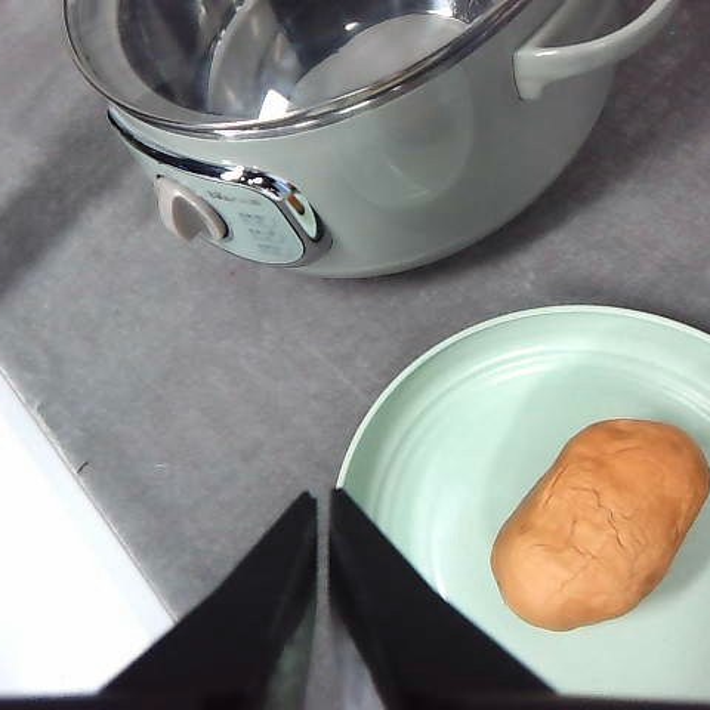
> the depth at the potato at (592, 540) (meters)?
~0.232 meters
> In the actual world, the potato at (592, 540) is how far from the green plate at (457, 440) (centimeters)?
~8.8 centimeters
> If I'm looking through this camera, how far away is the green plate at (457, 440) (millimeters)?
~311 millimeters
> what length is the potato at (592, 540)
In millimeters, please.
~88 millimeters
